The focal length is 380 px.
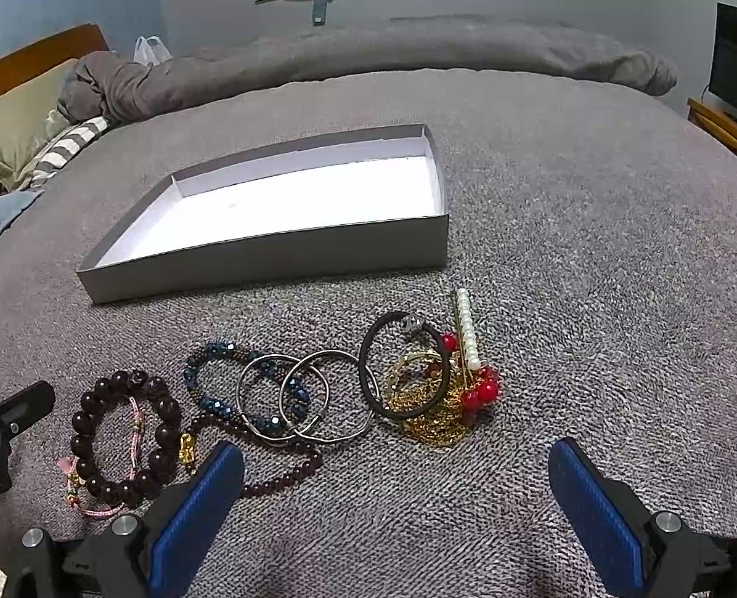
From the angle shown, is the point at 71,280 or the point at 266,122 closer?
the point at 71,280

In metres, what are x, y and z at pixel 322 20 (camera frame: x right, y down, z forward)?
(-0.296, -1.662, 1.796)

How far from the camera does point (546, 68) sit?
2.200 ft

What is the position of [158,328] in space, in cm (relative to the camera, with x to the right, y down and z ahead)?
(-13.8, 1.6, 22.2)

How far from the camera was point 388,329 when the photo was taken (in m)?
0.197

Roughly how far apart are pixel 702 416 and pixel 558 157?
289 mm

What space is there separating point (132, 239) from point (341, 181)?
0.212 metres

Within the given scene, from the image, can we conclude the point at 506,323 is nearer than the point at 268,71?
Yes

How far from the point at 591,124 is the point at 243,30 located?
227.0 centimetres

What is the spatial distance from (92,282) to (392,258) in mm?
235

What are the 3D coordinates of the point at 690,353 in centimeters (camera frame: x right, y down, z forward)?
(18.9, 2.6, 16.3)

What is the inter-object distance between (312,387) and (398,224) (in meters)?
0.097

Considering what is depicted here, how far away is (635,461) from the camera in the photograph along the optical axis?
136mm

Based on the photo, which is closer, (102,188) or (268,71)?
(102,188)

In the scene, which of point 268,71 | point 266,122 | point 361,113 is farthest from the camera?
point 268,71

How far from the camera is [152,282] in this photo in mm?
242

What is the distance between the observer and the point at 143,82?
2.775 ft

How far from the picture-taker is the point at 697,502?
0.369 feet

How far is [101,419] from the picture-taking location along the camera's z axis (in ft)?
0.609

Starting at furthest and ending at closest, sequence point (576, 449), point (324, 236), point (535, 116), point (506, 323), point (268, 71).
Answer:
point (268, 71) → point (535, 116) → point (324, 236) → point (506, 323) → point (576, 449)

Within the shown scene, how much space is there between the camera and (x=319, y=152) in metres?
0.363

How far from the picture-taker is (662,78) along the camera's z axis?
0.602 metres

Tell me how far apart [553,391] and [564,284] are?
0.234 ft
